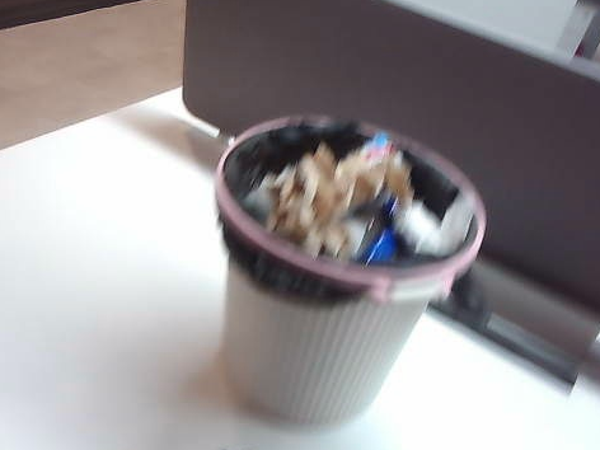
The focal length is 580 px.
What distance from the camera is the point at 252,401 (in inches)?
24.35

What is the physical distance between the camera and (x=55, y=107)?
252.7 centimetres

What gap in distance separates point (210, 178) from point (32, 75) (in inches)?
84.83

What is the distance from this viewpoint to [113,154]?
0.980 meters

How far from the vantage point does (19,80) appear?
266.0 centimetres

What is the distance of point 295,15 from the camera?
2.809ft

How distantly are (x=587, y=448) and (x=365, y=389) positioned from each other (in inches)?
11.44

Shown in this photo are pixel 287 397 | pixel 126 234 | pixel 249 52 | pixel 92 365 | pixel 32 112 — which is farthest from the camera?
pixel 32 112

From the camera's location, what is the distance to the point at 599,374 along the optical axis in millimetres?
768

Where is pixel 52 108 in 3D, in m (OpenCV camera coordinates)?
(-1.075, -0.505, 2.513)

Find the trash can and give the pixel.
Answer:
(312, 342)

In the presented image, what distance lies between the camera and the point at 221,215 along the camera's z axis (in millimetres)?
486

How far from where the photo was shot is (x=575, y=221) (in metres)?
0.760

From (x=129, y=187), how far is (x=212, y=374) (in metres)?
0.386

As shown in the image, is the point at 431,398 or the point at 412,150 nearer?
the point at 412,150

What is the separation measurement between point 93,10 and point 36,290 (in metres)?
3.242

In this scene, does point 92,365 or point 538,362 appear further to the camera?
point 538,362

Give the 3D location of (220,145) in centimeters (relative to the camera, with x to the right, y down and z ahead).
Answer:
(-14.7, -14.7, 106.9)
